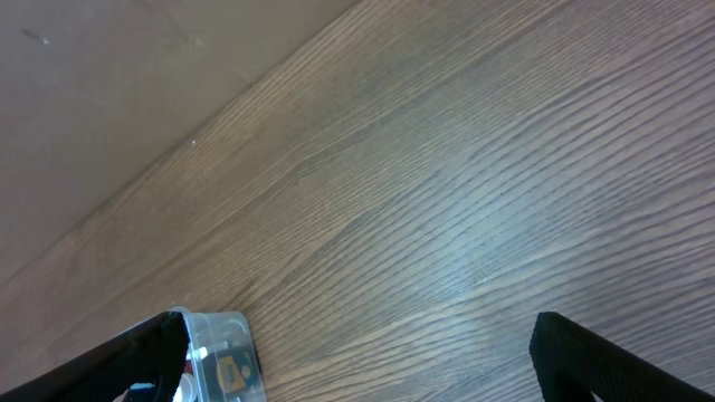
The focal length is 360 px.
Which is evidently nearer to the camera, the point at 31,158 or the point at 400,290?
the point at 400,290

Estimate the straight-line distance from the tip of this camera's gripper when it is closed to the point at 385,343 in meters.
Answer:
0.309

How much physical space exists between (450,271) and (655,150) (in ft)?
0.682

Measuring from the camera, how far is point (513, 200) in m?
0.352

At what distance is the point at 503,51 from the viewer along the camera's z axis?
15.04 inches

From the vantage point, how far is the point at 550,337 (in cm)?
8.6

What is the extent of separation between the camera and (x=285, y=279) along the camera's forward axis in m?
0.444

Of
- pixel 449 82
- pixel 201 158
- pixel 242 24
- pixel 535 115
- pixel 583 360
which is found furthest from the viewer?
pixel 201 158

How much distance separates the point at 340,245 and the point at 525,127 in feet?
0.764

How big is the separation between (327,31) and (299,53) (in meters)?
0.048

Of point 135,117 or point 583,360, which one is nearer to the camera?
point 583,360

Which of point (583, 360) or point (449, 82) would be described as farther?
point (449, 82)

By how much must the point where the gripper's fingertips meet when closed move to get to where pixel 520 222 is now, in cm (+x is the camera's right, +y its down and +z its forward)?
(15.9, -1.3, 25.2)

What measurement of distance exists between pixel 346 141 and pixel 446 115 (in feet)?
0.396

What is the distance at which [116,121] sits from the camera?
1.611 feet

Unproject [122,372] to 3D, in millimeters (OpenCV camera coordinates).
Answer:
(-46, 34, 71)

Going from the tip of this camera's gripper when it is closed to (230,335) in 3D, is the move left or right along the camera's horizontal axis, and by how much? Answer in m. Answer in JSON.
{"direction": "left", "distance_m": 0.143}

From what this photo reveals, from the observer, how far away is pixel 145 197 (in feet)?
1.896

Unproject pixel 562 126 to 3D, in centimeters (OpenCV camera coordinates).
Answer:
(20.0, -7.0, 34.6)

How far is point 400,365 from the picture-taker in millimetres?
369

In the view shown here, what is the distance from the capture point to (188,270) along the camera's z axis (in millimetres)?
513

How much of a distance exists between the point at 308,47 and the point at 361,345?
0.386 meters

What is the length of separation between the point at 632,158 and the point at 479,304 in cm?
18.9

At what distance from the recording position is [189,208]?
1.751 feet

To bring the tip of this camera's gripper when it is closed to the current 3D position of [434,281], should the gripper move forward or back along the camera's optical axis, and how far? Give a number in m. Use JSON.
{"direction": "forward", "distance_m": 0.275}

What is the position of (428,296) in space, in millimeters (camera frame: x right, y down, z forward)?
(76, 99, 370)

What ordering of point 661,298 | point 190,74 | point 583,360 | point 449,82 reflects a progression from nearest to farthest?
point 583,360 < point 661,298 < point 449,82 < point 190,74
